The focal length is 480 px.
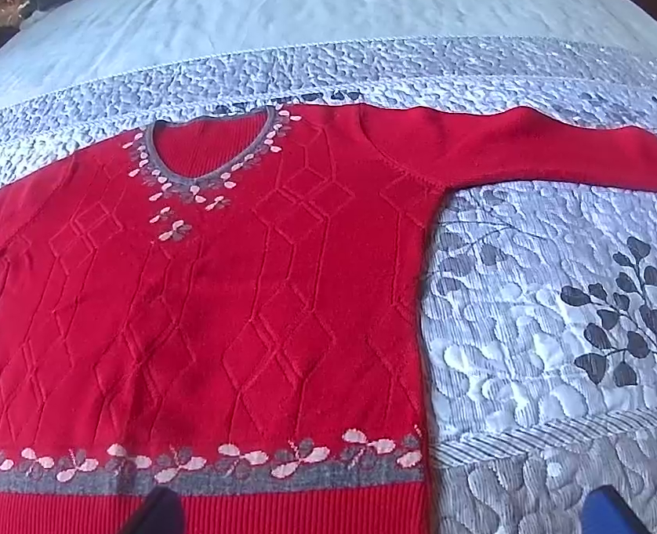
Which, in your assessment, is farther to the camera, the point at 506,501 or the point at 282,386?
the point at 282,386

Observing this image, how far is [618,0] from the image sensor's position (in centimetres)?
91.4

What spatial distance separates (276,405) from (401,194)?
0.226 metres

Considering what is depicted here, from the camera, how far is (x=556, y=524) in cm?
22.7

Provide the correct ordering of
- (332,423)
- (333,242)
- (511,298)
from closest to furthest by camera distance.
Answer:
1. (332,423)
2. (511,298)
3. (333,242)

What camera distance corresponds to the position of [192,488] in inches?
10.25

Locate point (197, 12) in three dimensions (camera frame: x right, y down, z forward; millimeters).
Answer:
(-280, -541, 884)

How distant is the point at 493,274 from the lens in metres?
0.354

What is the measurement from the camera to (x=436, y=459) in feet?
0.851

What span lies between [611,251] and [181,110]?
1.766 feet

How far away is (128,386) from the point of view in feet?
1.023

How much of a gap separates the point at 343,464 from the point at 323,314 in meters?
0.114

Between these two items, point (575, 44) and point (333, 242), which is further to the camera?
point (575, 44)

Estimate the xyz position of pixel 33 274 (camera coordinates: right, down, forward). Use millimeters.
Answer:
(-289, -6, 409)

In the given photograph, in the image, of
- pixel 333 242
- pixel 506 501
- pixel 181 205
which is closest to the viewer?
pixel 506 501

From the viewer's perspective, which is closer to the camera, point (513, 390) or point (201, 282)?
point (513, 390)

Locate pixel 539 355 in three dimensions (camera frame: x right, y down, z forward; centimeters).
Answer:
(14.1, 5.7, 29.8)

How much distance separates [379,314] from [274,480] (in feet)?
0.449

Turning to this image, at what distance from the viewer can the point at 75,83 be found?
73.1cm

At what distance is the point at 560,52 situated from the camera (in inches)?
25.04

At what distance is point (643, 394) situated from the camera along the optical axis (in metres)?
0.271

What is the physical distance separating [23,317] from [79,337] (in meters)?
0.080

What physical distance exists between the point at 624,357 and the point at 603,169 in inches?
8.78
